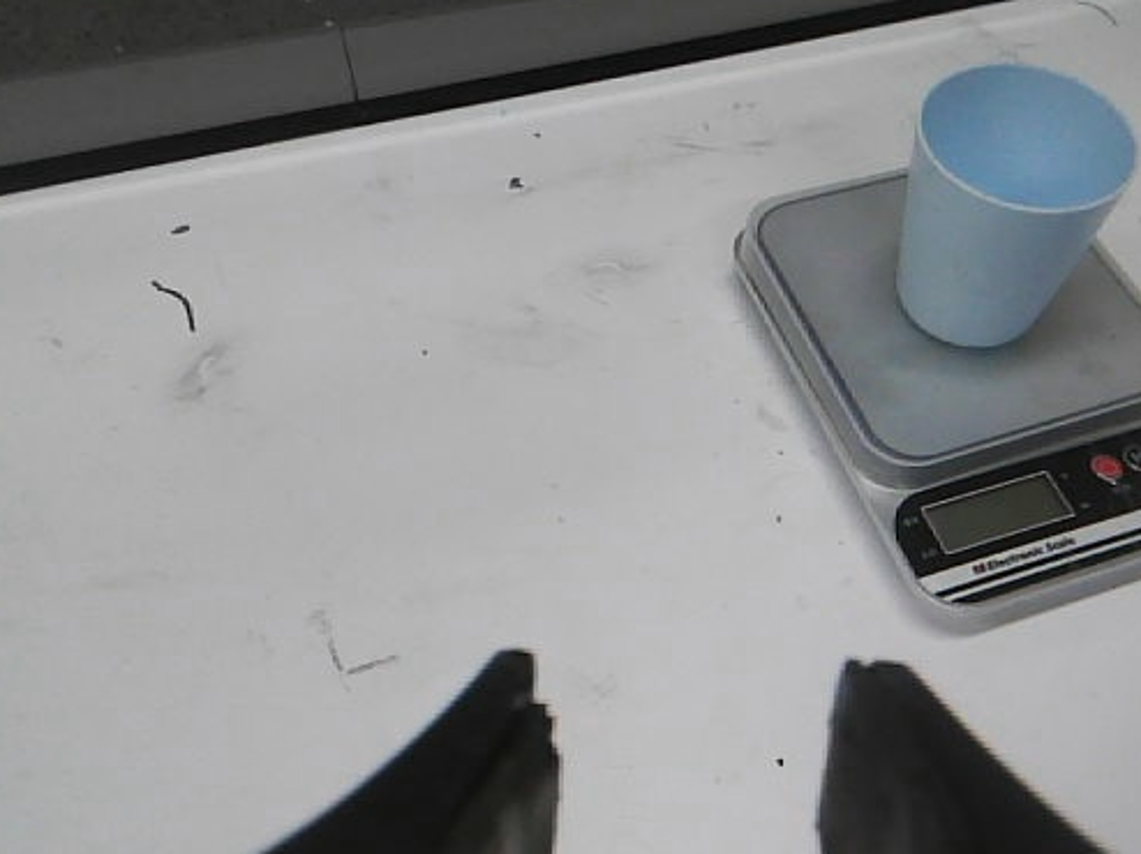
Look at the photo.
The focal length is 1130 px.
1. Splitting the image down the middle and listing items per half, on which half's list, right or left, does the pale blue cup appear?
right
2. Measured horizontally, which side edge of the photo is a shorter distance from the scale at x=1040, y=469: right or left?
right
